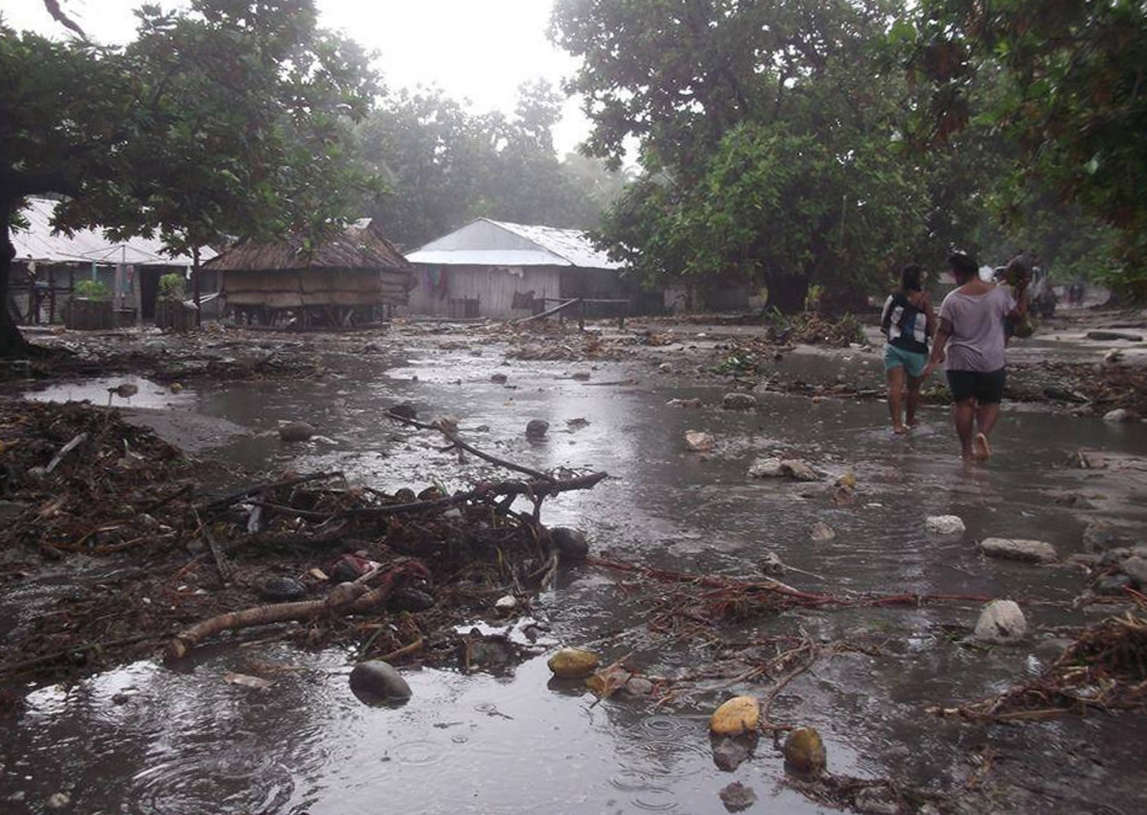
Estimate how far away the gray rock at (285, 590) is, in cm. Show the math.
Endpoints: (259, 591), (305, 587)
True size ≈ 19.1 cm
Apparent size = √((305 − 259)² + (591 − 587)²) = 46 px
Focal length ≈ 920 px
Distance = focal length × true size / apparent size = 920 × 19.1 / 46 = 382.0 cm
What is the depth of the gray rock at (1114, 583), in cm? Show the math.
Endpoints: (1093, 584), (1132, 585)
True size ≈ 16.9 cm
Apparent size = √((1132 − 1093)² + (585 − 584)²) = 39 px
Distance = focal length × true size / apparent size = 920 × 16.9 / 39 = 398.7 cm
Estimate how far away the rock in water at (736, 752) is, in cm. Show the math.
Endpoints: (710, 743), (756, 743)
True size ≈ 13.1 cm
Apparent size = 756 − 710 = 46 px
Distance = focal length × true size / apparent size = 920 × 13.1 / 46 = 262.0 cm
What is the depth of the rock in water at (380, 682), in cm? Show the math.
Endpoints: (348, 682), (408, 683)
True size ≈ 19.8 cm
Apparent size = √((408 − 348)² + (683 − 682)²) = 60 px
Distance = focal length × true size / apparent size = 920 × 19.8 / 60 = 303.6 cm
